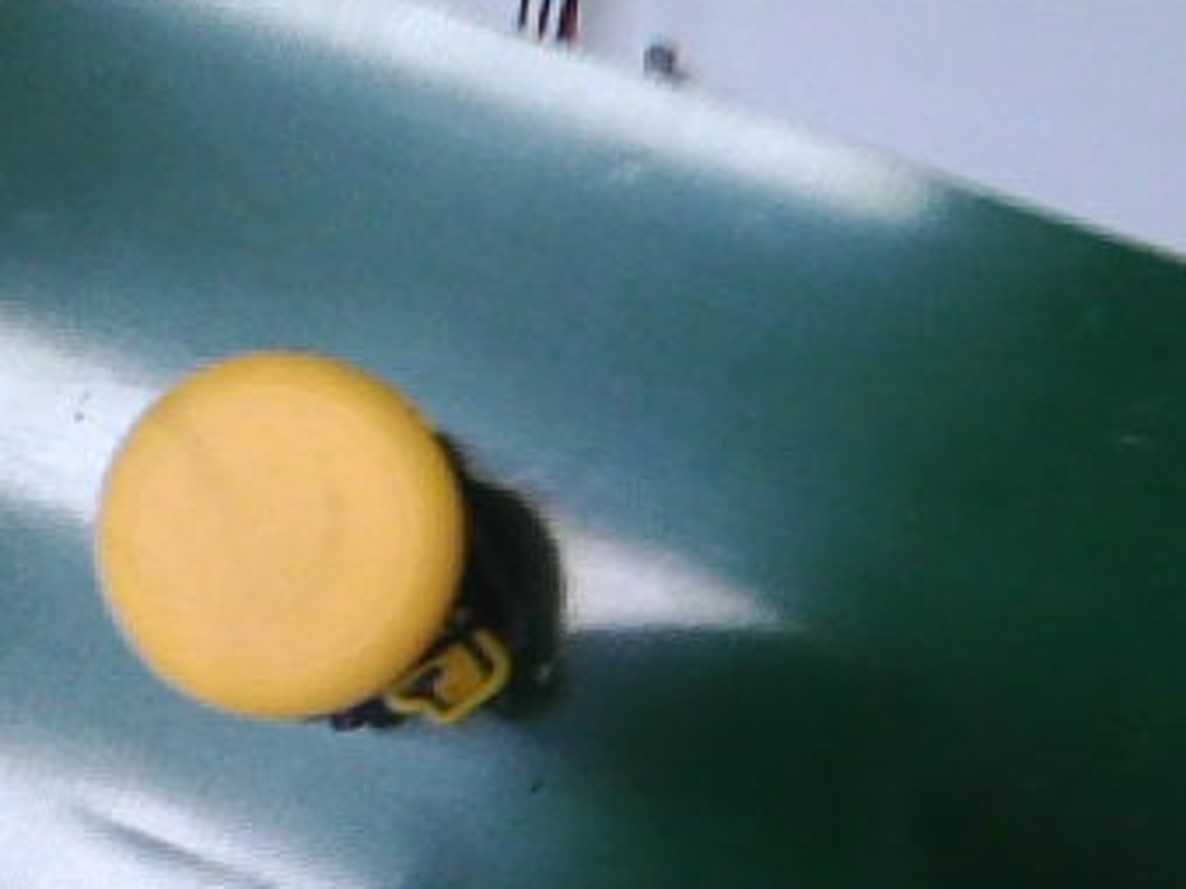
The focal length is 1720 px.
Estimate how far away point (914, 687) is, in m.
0.238
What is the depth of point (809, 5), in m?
0.310
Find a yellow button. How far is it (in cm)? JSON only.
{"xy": [281, 512], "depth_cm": 12.1}
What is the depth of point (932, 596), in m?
0.238
